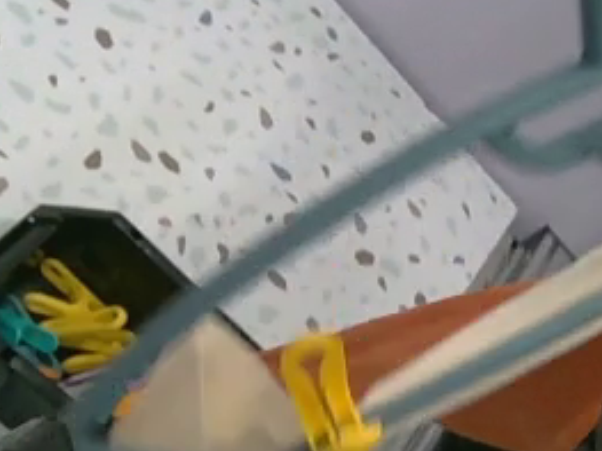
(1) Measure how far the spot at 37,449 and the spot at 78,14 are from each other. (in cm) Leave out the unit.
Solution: 62.1
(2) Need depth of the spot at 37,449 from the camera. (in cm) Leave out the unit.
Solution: 13.5
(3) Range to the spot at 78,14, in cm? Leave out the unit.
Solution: 71.1
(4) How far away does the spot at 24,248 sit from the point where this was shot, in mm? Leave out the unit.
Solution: 538
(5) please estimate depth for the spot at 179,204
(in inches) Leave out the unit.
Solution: 26.6
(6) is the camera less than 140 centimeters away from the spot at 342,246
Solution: yes
